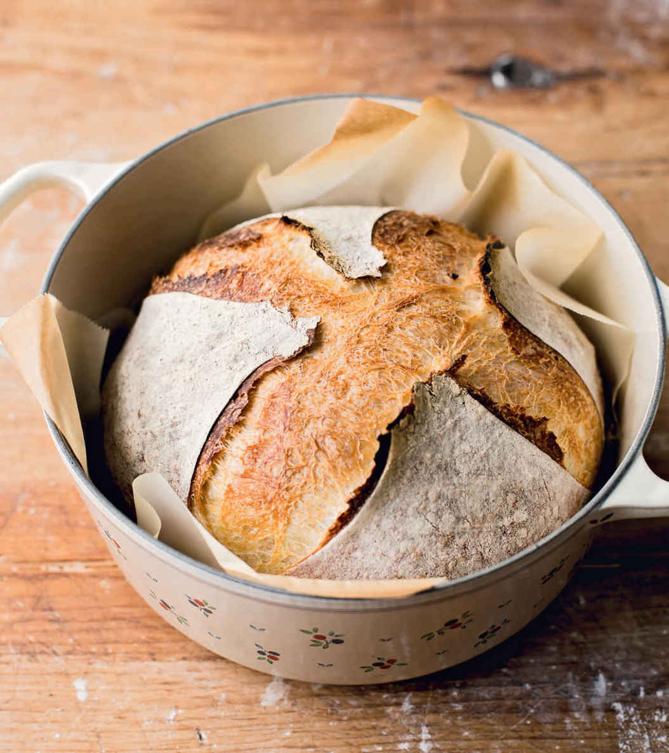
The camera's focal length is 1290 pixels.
**Question:** Would the round bread loaf at (370, 399) make it through a 50 cm-wide passage?
**Answer:** yes

**Question:** To pick up the pot rim at (437, 590), how wide is it across?
**Answer:** about 24.6 cm

**Question:** So how far away from us is the round bread loaf at (370, 399) in this picture?
**Answer:** about 54.6 cm

**Question:** how far the round bread loaf at (370, 399) from the pot rim at (437, 590)
**Answer:** about 9.4 cm

